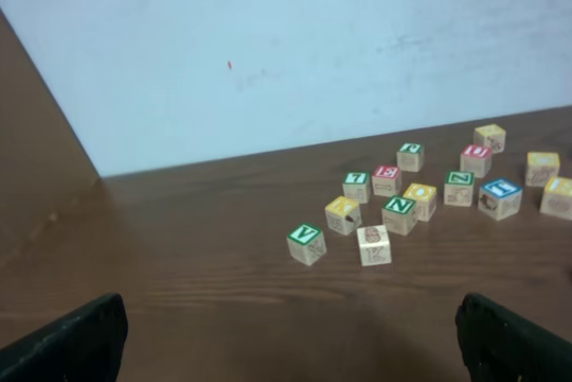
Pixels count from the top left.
Input: left shift needed to align gripper with the cube at (562,194)?
1) Yes 2) No
Output: 2)
Input: Would the hand remain short of the cube at (562,194) following a 10 centimeters forward move along its axis?
1) Yes 2) No
Output: 1)
